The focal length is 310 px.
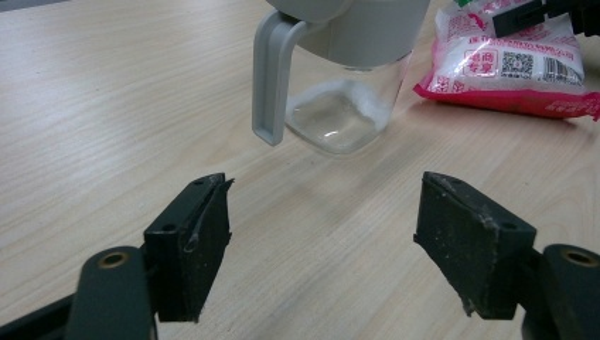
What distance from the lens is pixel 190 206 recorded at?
75 mm

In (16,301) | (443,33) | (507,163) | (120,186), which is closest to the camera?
(16,301)

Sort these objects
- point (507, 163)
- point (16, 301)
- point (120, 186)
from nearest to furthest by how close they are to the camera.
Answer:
1. point (16, 301)
2. point (120, 186)
3. point (507, 163)

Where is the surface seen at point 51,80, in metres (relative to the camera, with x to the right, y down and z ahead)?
(-0.211, -0.077, 0.259)

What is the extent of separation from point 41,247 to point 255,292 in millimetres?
114

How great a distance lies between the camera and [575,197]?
0.682 ft

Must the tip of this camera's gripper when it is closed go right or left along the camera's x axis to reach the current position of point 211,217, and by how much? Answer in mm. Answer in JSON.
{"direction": "left", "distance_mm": 33}

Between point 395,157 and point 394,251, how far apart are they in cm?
7.6

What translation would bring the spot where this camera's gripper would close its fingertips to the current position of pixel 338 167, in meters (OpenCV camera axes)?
(0.017, -0.009, 0.098)

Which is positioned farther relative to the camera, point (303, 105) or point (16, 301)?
point (303, 105)

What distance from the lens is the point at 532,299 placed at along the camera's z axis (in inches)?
2.43

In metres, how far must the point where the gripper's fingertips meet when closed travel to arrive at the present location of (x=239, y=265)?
0.074

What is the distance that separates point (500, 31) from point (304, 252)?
264 millimetres

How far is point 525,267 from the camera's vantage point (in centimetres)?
6.5

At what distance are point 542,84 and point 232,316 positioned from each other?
27.8 cm

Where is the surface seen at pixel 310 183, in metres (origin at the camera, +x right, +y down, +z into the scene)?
(0.007, 0.009, 0.200)

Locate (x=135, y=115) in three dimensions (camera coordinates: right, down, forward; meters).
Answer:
(-0.127, -0.042, 0.235)

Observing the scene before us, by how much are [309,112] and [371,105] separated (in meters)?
0.042

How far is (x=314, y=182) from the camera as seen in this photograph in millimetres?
201

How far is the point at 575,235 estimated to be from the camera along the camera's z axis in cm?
18.6

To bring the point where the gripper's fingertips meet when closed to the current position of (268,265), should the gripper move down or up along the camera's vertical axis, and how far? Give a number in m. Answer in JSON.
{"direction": "down", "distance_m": 0.042}

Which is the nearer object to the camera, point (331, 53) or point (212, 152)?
point (331, 53)

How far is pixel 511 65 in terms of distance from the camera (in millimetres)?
241

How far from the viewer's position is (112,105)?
0.241 meters

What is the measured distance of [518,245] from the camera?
0.213ft

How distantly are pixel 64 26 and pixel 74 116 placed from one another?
0.176 meters

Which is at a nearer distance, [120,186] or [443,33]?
[120,186]
